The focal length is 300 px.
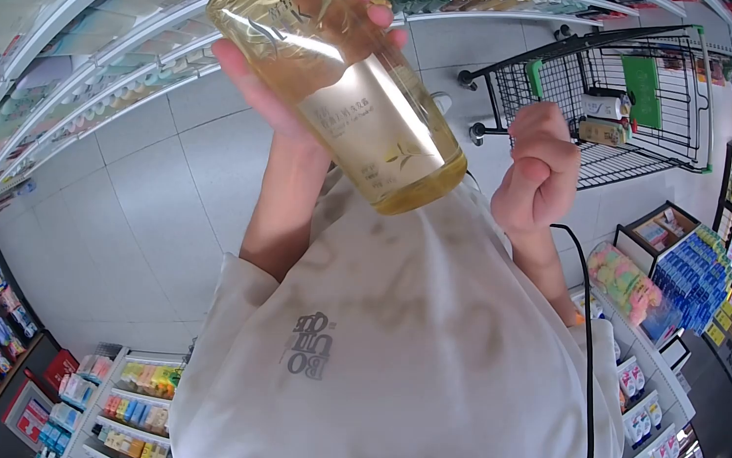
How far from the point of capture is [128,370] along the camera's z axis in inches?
78.76

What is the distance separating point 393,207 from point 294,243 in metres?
0.135

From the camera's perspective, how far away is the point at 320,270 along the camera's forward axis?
280 millimetres

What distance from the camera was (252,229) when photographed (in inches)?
11.90

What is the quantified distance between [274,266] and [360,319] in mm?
136

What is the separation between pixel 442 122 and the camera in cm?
20.6

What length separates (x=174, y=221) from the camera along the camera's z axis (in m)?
1.467

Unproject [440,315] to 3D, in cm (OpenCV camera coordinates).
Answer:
(5.7, 6.4, 21.4)

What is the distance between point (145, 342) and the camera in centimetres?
206.6

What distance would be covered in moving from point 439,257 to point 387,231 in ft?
0.217

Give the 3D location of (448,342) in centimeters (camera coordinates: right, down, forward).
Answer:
(5.9, 8.0, 19.7)

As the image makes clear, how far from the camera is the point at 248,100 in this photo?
0.624 feet

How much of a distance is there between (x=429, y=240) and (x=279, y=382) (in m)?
0.176

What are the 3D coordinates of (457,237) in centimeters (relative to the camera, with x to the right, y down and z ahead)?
(9.2, 0.9, 29.4)

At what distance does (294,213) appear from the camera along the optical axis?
11.42 inches

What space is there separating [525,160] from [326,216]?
0.257 metres

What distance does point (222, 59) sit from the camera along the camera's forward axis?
0.483ft
